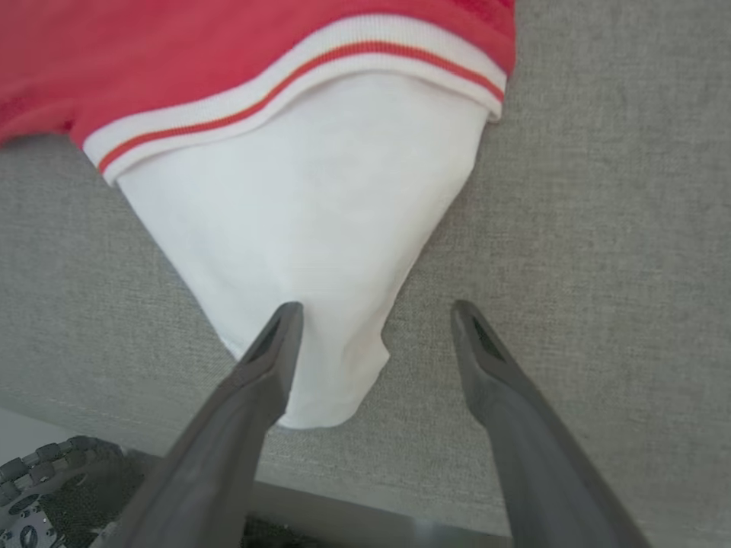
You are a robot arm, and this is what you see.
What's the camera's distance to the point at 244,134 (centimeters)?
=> 11.5 cm
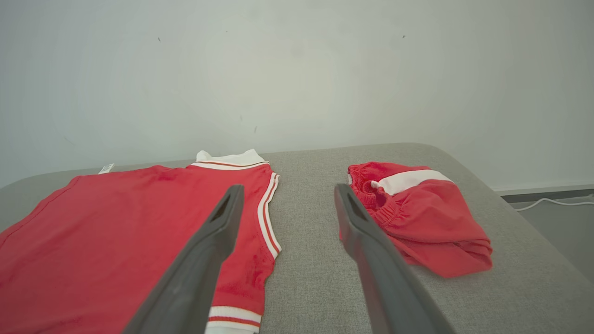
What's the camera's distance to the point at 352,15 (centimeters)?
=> 48.2 cm
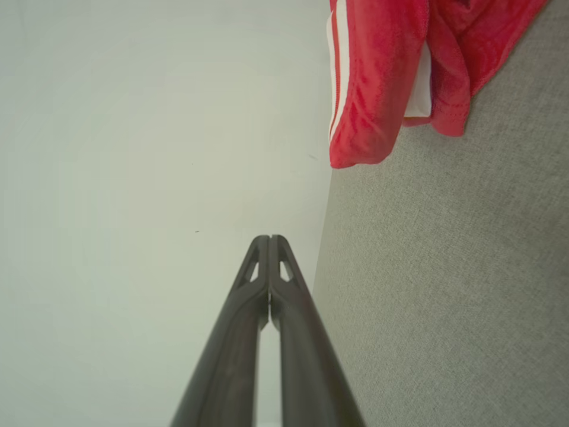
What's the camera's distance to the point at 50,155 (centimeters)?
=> 51.4 cm
